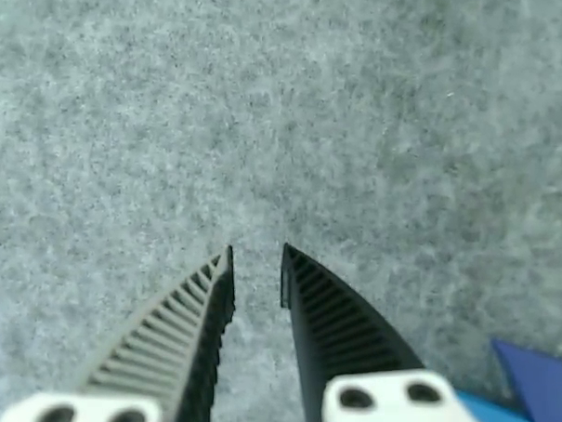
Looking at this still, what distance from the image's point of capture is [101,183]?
0.16 metres

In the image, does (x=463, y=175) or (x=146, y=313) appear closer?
(x=146, y=313)

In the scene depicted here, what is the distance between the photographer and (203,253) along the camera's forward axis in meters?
0.16

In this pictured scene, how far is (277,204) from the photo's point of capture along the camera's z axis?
0.16 metres

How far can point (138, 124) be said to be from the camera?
15.9cm

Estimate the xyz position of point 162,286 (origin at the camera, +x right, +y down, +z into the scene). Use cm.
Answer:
(-4.6, 2.9, 16.1)

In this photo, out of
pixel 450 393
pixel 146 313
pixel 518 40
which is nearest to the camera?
pixel 450 393

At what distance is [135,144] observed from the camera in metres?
0.16

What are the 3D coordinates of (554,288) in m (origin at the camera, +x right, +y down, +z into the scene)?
(0.099, 0.028, 0.154)

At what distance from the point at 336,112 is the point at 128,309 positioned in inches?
4.29

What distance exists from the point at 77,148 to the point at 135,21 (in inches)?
2.05

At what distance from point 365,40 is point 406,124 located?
1.33 inches

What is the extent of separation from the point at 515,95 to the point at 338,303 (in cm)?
10.6

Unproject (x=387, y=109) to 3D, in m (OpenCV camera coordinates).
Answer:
(0.039, -0.037, 0.153)

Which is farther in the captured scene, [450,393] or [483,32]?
[483,32]

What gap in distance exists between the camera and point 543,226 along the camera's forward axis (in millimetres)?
153

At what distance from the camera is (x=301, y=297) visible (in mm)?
106

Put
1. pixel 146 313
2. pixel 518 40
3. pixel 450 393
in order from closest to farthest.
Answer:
pixel 450 393
pixel 146 313
pixel 518 40

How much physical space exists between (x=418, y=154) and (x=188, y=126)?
0.09 meters

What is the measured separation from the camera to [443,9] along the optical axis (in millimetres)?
151

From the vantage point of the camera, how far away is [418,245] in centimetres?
15.5

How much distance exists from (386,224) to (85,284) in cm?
11.7

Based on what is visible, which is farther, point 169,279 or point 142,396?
point 169,279
